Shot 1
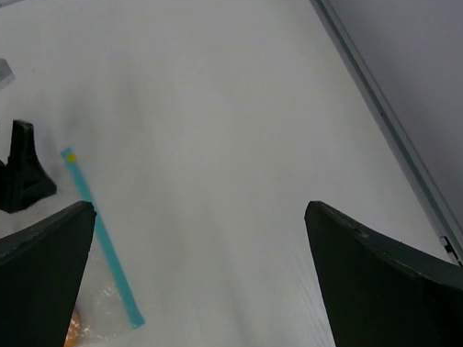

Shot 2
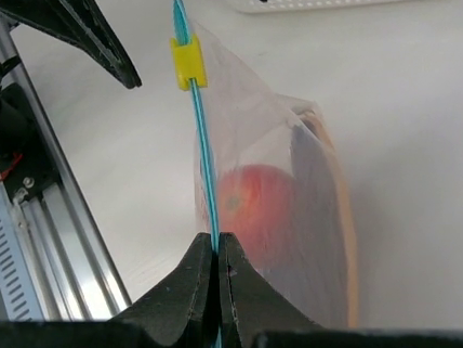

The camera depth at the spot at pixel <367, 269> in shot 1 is 10 cm.
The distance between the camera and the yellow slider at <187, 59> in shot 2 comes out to 13 cm.
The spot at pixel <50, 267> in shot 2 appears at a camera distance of 48 cm.
